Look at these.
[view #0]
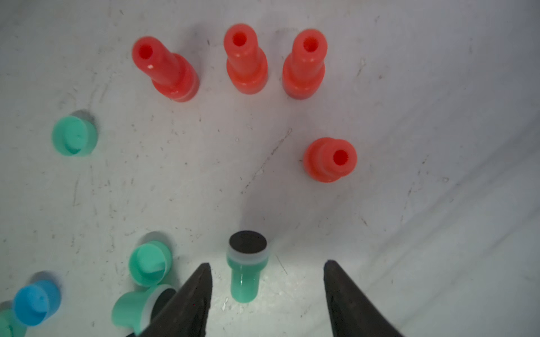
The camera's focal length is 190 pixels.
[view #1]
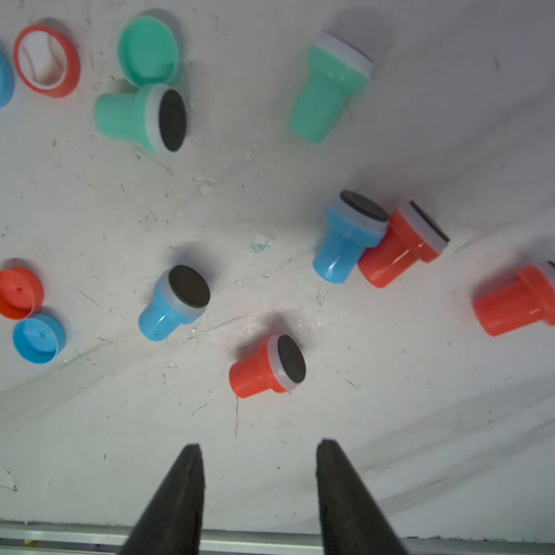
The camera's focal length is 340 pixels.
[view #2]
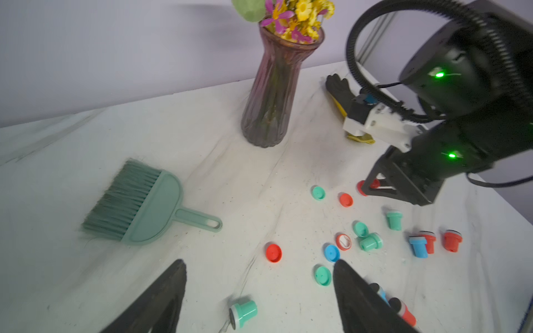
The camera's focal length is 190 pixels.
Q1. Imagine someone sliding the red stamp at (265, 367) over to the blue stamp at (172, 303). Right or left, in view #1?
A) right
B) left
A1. B)

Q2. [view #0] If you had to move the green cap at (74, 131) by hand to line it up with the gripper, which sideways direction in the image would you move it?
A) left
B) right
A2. B)

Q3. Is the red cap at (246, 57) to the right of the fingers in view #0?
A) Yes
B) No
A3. B)

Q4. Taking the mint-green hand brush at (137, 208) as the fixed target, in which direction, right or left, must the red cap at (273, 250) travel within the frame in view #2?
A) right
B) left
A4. B)

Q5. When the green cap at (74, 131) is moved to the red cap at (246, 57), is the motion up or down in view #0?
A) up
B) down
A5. A)

